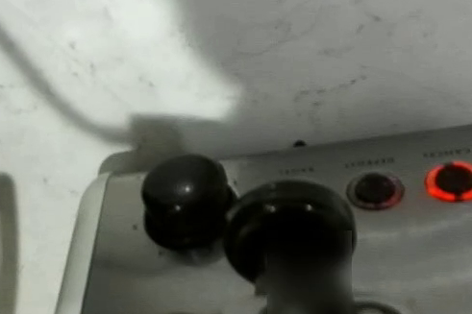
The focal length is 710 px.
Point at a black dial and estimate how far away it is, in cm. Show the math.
Location: (184, 197)
Endpoints: (185, 156), (193, 249)
Size in the image = √((193 - 185)² + (249 - 156)²) = 93 px
True size ≈ 2.8 cm
Distance from the camera = focal length × true size / size in the image = 710 × 2.8 / 93 = 21.4 cm
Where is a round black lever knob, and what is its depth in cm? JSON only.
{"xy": [289, 212], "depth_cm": 16.4}
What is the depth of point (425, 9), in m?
0.215
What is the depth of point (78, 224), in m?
0.230
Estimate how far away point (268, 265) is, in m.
0.152
